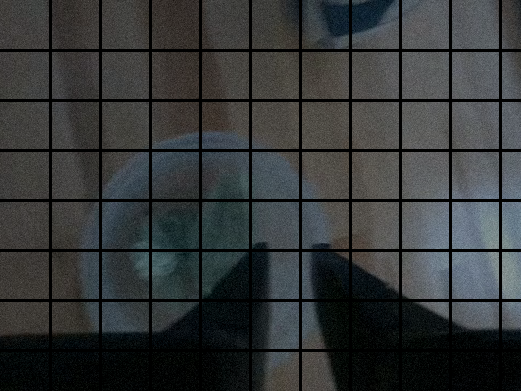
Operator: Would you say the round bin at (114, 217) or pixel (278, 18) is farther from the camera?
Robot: pixel (278, 18)
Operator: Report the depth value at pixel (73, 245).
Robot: about 7.0 inches
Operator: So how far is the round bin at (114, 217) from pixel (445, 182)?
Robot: about 9.7 inches
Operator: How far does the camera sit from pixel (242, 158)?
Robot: about 6.6 inches
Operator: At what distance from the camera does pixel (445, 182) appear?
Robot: about 10.9 inches
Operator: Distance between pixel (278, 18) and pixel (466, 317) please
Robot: about 10.1 inches
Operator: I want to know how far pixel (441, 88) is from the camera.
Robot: about 11.5 inches
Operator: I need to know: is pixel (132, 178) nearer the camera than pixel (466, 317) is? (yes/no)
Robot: yes
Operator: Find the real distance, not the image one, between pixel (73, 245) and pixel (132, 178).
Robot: about 2.4 inches
